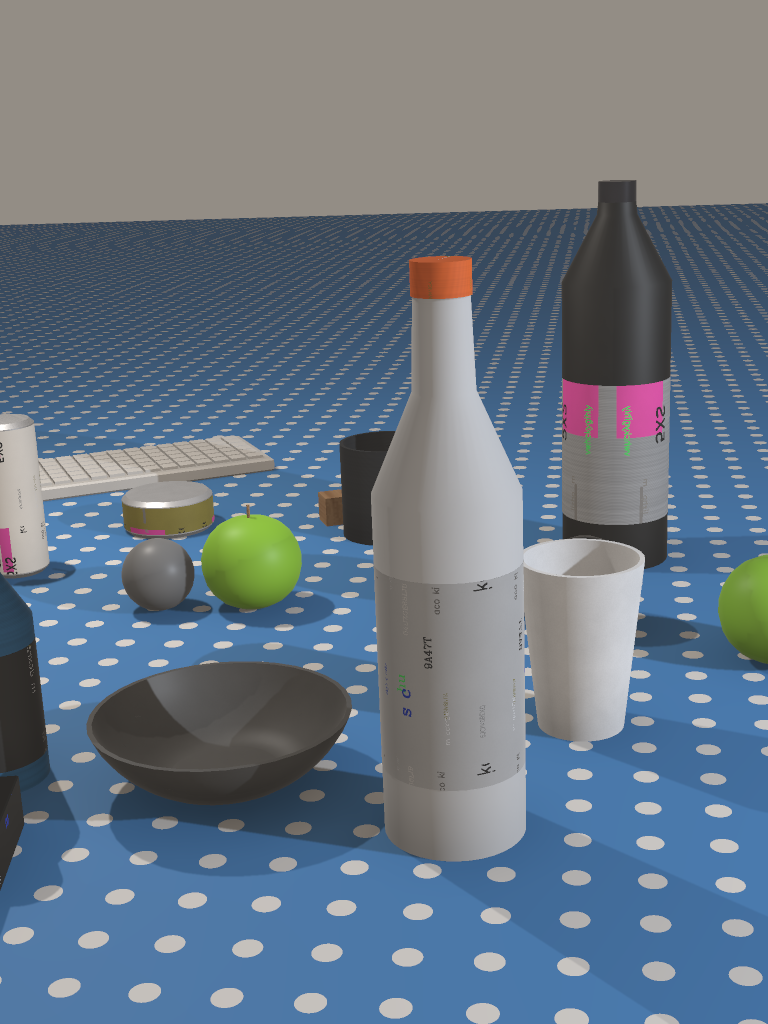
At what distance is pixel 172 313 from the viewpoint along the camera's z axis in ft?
9.130

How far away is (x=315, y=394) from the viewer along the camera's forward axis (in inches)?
75.29

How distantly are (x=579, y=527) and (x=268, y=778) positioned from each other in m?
0.477

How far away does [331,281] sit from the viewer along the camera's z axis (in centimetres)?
321.7

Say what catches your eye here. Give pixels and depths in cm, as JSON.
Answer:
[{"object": "cube", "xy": [330, 507], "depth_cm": 129.0}, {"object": "keyboard", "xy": [149, 466], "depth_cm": 147.6}]

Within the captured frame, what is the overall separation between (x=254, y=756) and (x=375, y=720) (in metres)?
0.090

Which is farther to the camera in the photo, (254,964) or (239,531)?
(239,531)

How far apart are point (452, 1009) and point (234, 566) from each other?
0.506 meters

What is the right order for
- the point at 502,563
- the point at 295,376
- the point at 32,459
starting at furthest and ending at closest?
the point at 295,376 > the point at 32,459 > the point at 502,563

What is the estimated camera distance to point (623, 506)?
1121 millimetres

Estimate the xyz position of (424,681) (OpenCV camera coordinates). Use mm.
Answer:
(20, 84, 682)

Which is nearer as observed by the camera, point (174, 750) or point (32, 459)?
point (174, 750)

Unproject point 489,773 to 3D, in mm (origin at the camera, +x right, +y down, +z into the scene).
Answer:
(53, 132, 697)

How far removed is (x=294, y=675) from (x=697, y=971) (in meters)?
0.329

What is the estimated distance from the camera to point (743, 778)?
78.1 cm

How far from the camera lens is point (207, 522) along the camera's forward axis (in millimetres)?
1292

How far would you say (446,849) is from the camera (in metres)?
0.705

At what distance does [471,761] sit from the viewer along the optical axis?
692 millimetres
